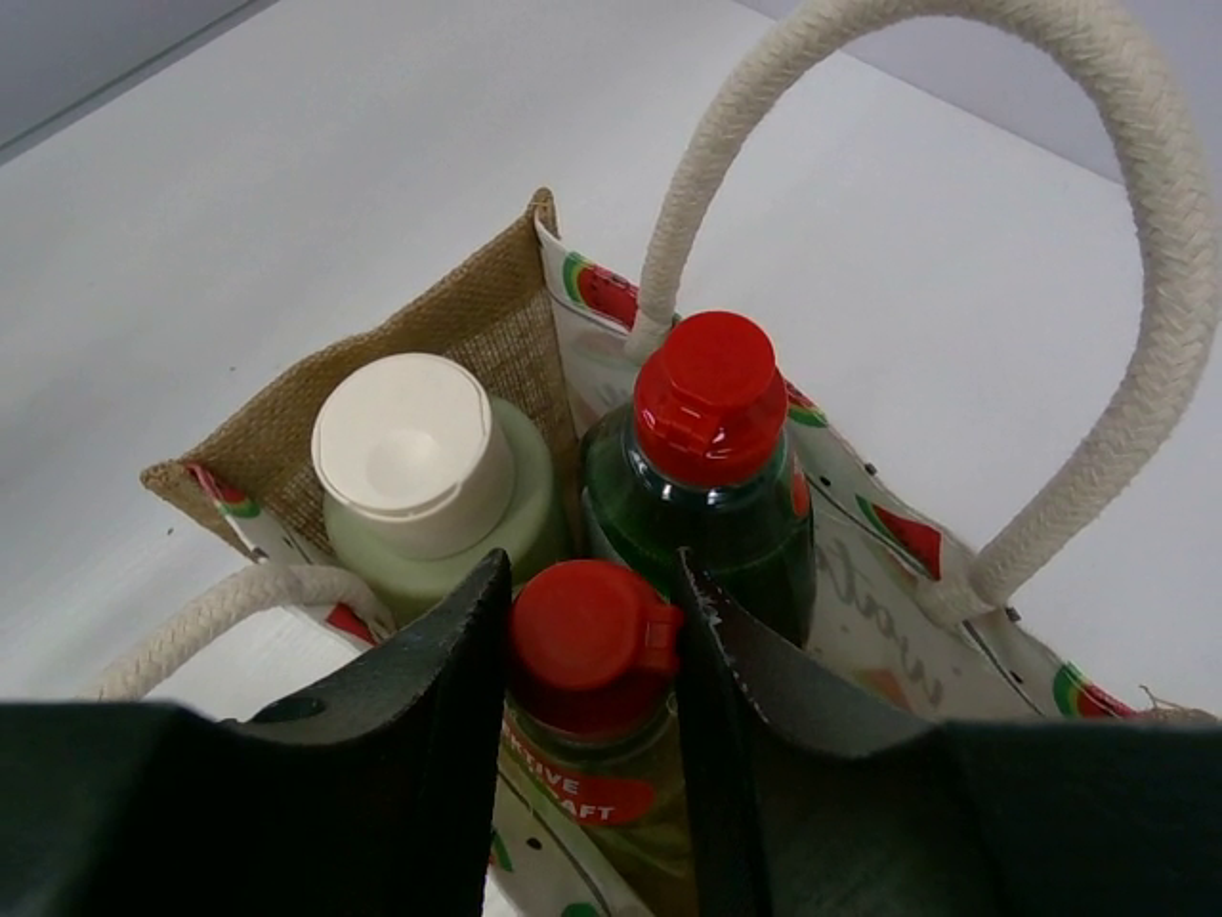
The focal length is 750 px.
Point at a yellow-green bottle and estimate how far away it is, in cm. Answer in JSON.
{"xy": [583, 784], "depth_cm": 13.9}
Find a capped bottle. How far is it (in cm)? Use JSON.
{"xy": [707, 440], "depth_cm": 13.8}
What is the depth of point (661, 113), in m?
0.471
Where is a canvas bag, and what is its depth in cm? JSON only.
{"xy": [478, 316], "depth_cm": 22.8}
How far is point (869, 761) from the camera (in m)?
0.042
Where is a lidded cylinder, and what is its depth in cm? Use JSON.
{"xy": [430, 478], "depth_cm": 18.5}
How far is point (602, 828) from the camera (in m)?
0.158
